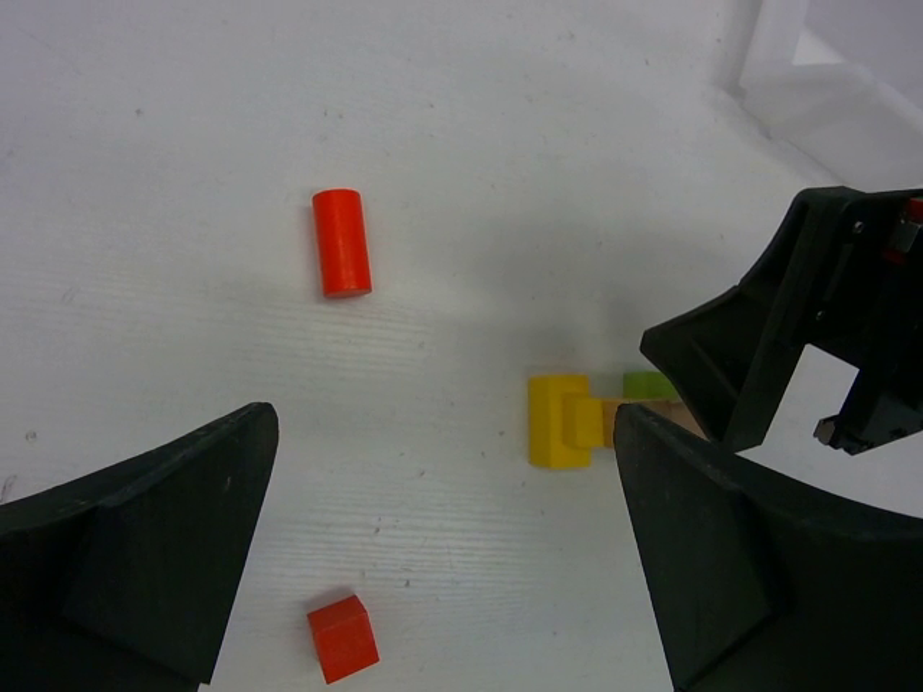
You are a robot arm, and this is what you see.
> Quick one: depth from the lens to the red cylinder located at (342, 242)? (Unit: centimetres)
27.0 centimetres
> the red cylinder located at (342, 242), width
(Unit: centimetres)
2.4 centimetres
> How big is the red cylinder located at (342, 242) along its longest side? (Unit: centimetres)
5.2 centimetres
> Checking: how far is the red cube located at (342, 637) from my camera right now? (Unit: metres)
0.252 metres
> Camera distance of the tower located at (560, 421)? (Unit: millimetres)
302 millimetres
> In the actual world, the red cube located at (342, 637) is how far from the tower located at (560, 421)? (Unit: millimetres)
149 millimetres
